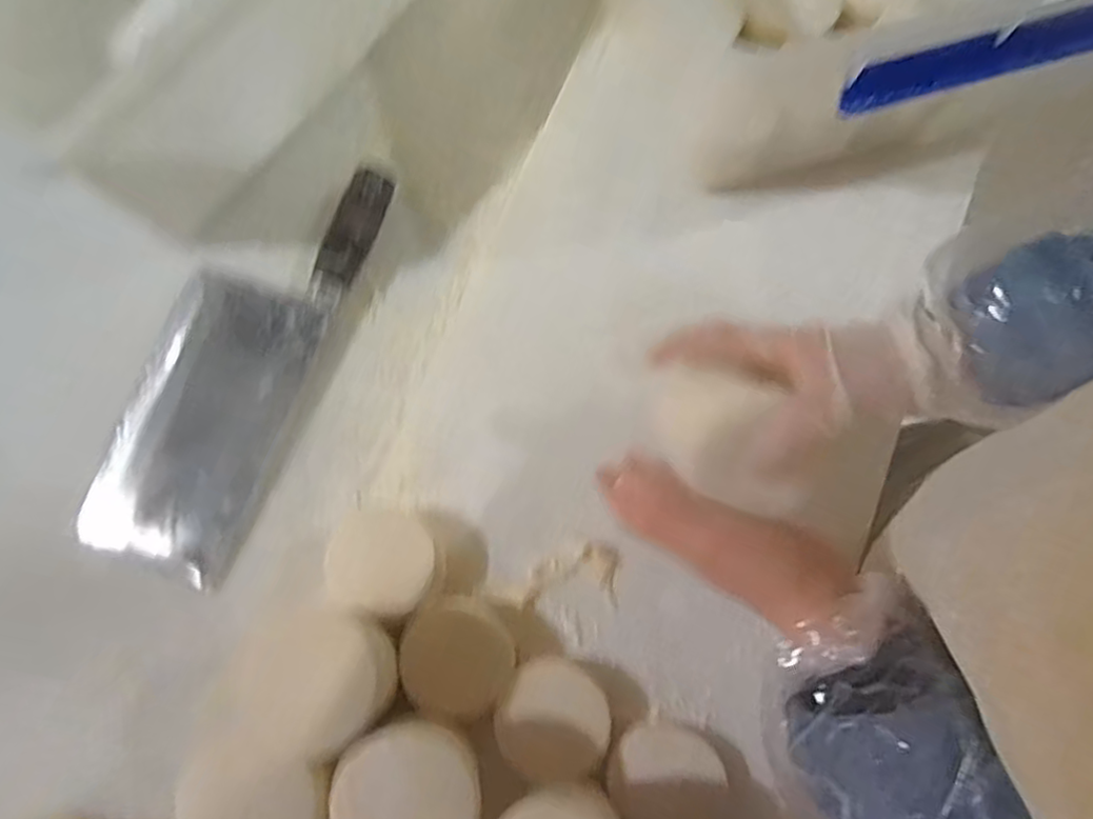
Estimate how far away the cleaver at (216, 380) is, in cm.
46.1
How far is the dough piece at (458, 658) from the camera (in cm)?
39.2
